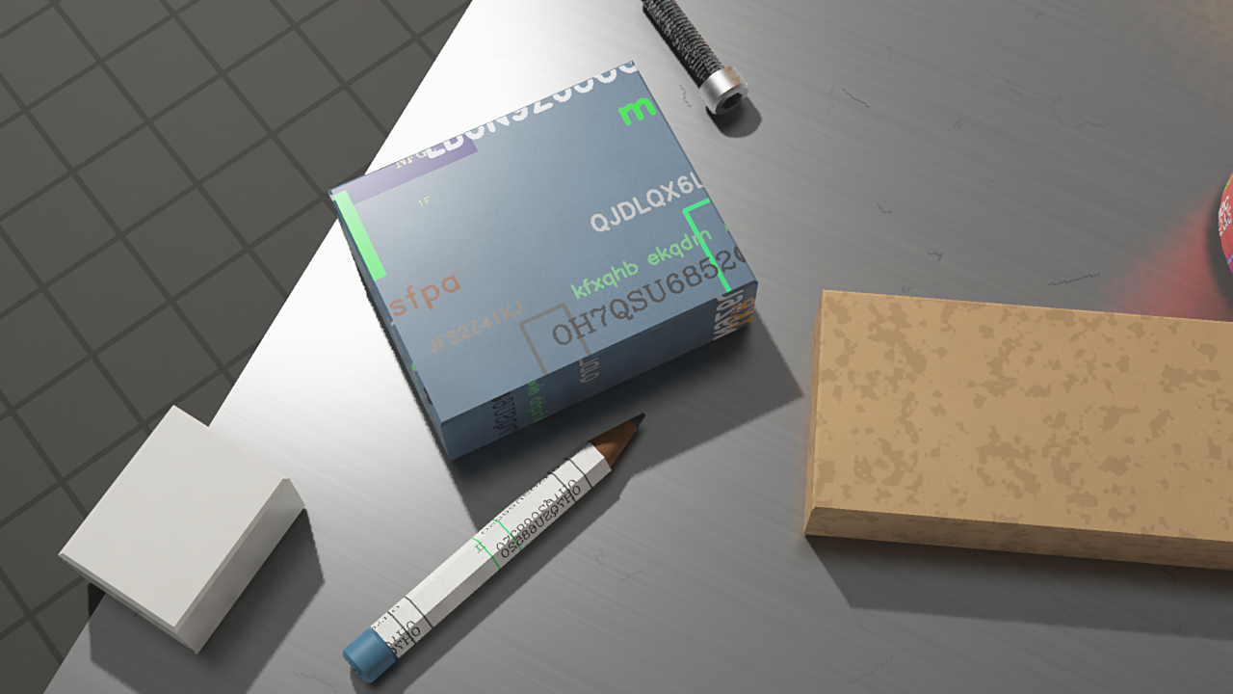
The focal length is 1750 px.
Give the depth of the pencil @ [486, 552] relative to the camera.
A. 43.0 centimeters
B. 10.8 centimeters
C. 85.8 centimeters
D. 21.5 centimeters
=> A. 43.0 centimeters
How much distance separates the camera from the box @ [544, 257]?
A. 20.2 centimeters
B. 43.9 centimeters
=> B. 43.9 centimeters
From where this photo was taken, how far away is point [747, 283]?
A. 43.6 centimeters
B. 94.6 centimeters
C. 9.3 centimeters
D. 20.1 centimeters
=> A. 43.6 centimeters
What's the camera's distance to the block @ [184, 528]?
A. 41.7 centimeters
B. 196.6 centimeters
C. 90.6 centimeters
=> A. 41.7 centimeters
Tell me how far into the scene the bolt @ [699, 58] sits, measured from the camera.
A. 48.1 centimeters
B. 70.1 centimeters
=> A. 48.1 centimeters
Depth reading at point [155, 431]?
A. 42.7 centimeters
B. 129.9 centimeters
C. 24.5 centimeters
D. 74.5 centimeters
=> A. 42.7 centimeters
Depth to point [1171, 450], please.
A. 68.9 centimeters
B. 42.5 centimeters
=> B. 42.5 centimeters
Point [617, 355] — depth?
A. 43.6 centimeters
B. 82.9 centimeters
=> A. 43.6 centimeters
